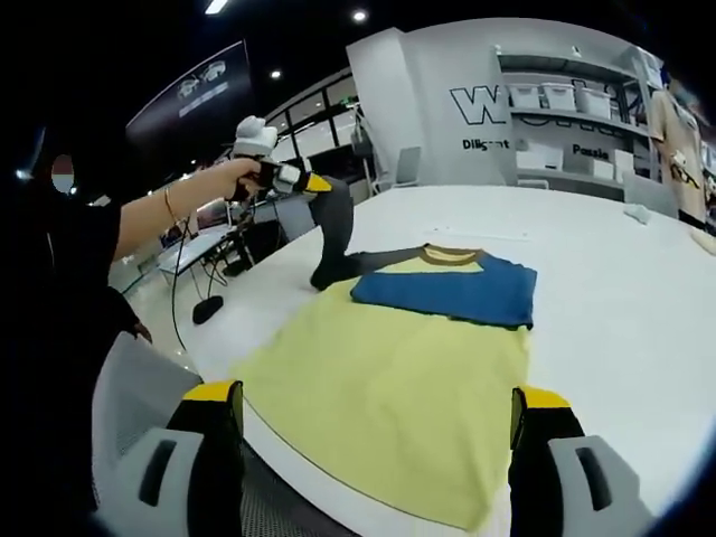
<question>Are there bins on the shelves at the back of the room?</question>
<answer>Yes, there are.</answer>
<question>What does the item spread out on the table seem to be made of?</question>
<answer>It seems to be made of soft fabric.</answer>
<question>how far is it the yellow-and-blue garment at (403, 380) to the spot at (223, 167)
In millimetres, please.</question>
<answer>379 mm.</answer>
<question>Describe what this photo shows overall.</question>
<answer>A garment is spread out on a big white table in an indoor workspace, with gripper jaws in the foreground. On the left, a person's arm reaches out holding another gripper-like device near a dark sleeve. Shelves with bins and a wall with large lettering are in the background.</answer>
